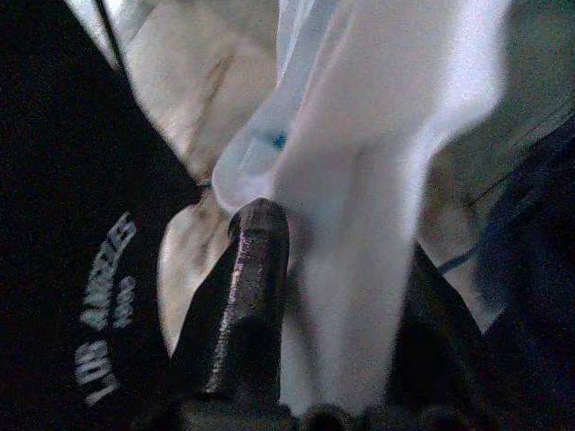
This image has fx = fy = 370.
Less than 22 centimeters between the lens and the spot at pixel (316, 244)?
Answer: yes
